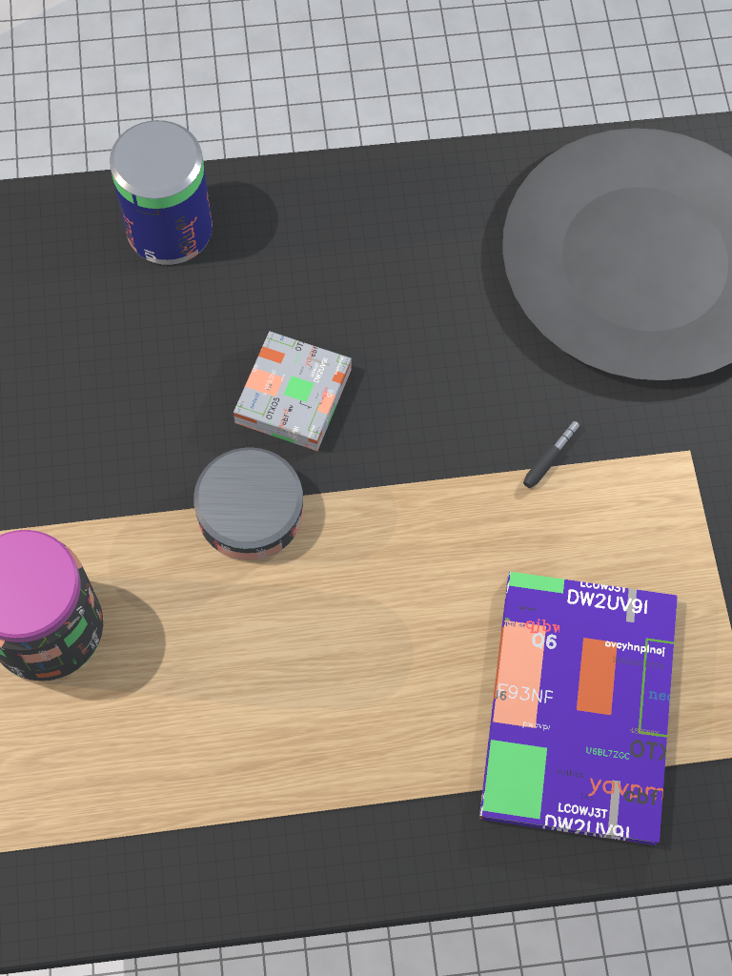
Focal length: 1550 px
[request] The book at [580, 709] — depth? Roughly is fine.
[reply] 116 centimeters.
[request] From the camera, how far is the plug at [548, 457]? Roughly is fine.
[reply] 124 centimeters.
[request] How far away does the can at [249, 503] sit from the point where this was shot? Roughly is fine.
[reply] 120 centimeters.
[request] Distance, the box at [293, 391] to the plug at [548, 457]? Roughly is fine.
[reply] 21 centimeters.
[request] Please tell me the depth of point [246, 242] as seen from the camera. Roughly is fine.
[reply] 133 centimeters.
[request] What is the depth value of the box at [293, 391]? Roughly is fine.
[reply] 125 centimeters.
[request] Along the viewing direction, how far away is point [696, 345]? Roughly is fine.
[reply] 129 centimeters.
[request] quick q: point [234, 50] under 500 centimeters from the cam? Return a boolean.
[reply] True
